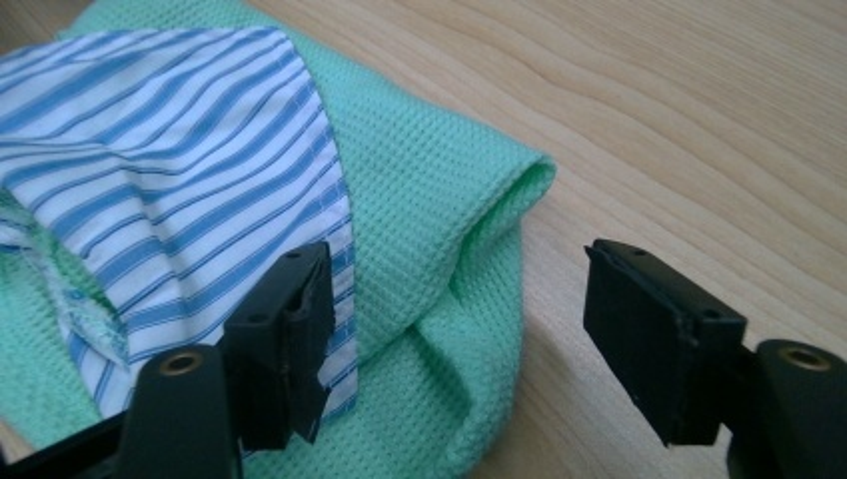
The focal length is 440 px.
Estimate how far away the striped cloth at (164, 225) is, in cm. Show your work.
Physical size ≈ 7.1 cm
Endpoints: (46, 229), (349, 219)
Apparent size = √((349 − 46)² + (229 − 219)²) = 303 px
Depth = focal length × physical size ÷ apparent size = 440 × 7.1 ÷ 303 = 10.3 cm
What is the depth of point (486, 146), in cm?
11.4
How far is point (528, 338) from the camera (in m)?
0.119
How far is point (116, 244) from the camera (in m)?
0.099
